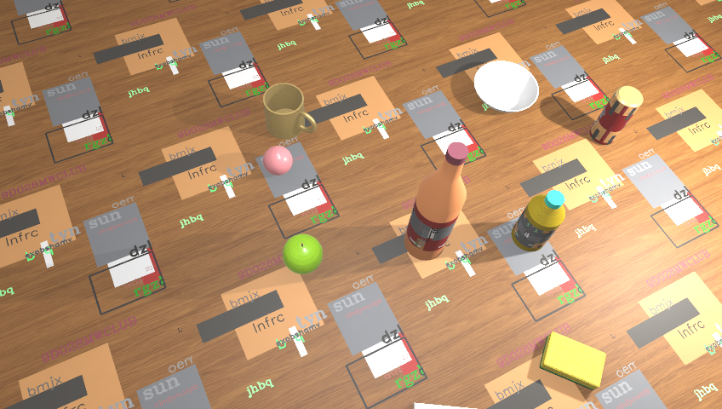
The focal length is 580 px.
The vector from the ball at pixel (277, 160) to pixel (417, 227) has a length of 11.8 in.
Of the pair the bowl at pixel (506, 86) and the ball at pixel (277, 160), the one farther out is the bowl.
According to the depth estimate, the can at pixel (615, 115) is 44.7 in from the camera.
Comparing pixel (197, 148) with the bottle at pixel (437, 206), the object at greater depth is pixel (197, 148).
